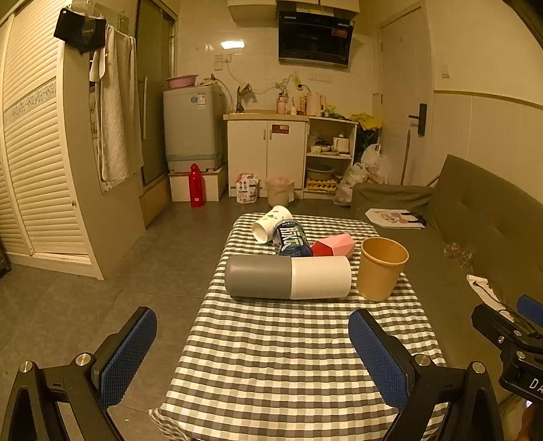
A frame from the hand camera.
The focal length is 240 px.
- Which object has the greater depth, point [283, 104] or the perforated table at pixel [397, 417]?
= not in frame
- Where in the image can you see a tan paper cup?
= [382, 268]
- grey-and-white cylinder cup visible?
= yes
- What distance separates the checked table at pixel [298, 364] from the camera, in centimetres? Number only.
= 26.3
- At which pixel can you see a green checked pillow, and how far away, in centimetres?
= not in view
